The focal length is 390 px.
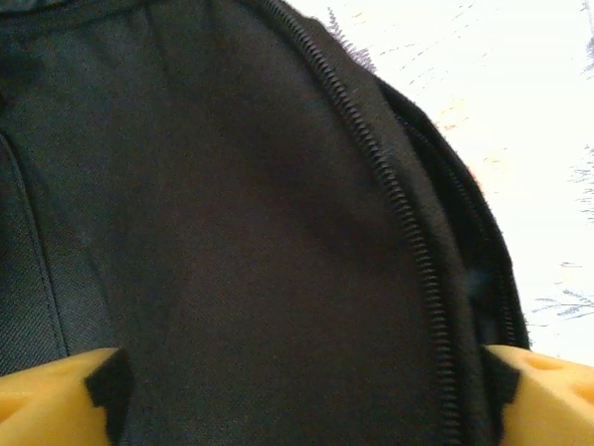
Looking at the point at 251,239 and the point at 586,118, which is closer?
the point at 251,239

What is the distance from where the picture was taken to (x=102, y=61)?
0.667 feet

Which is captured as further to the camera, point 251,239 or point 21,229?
point 21,229

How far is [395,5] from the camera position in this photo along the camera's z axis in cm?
23.1

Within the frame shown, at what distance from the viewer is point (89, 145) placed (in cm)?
20.9

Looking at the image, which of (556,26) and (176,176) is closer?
(176,176)

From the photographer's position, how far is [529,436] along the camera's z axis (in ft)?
0.232

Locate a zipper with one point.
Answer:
(423,252)

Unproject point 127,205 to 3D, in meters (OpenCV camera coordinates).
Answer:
(-0.086, -0.009, 0.197)

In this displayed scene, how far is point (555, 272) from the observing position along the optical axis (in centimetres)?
21.5

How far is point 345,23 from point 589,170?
0.162 m

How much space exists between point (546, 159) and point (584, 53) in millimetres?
64

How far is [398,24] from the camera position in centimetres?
23.0

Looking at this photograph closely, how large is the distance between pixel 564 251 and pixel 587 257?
0.041ft

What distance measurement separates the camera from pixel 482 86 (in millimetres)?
224

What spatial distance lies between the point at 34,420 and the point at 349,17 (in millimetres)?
242

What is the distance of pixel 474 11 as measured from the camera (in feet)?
0.744

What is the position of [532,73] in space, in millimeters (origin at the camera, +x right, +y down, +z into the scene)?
(134, -85, 222)
